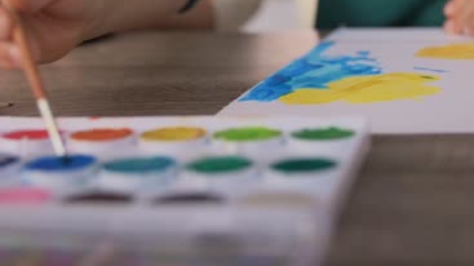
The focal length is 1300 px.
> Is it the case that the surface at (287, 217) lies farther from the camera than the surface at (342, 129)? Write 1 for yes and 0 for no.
0
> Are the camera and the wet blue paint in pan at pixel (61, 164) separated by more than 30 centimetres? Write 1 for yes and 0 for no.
1
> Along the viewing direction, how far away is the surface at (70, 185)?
around 45.4 centimetres
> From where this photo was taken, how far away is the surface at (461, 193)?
around 45.3 centimetres
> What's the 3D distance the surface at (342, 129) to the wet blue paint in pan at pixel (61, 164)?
around 10.9 centimetres
